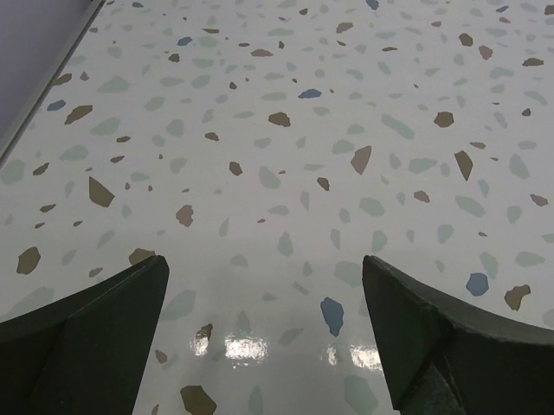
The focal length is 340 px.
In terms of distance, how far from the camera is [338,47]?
1.038 ft

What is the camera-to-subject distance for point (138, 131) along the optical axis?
27.1 cm

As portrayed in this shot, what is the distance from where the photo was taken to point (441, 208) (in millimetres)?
224

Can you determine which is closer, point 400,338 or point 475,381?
point 475,381

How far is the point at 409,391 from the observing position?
0.10m

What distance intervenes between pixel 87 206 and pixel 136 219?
0.04 m

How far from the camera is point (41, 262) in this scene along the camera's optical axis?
215mm

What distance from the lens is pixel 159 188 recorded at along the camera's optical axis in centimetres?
24.1

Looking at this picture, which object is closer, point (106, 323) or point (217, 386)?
point (106, 323)

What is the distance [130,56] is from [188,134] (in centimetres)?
12.7

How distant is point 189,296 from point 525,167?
246 mm

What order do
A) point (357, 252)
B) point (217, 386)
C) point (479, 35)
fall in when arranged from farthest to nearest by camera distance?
1. point (479, 35)
2. point (357, 252)
3. point (217, 386)

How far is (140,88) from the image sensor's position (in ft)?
0.98

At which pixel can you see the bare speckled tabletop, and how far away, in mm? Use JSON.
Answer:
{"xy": [286, 130], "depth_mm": 265}

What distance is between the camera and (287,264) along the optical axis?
0.21 metres

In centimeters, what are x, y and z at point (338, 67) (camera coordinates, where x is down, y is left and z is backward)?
(-12.8, -5.1, -30.2)

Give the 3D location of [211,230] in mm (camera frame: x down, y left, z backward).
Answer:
(13, 47, -223)

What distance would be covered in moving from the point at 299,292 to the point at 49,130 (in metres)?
0.24
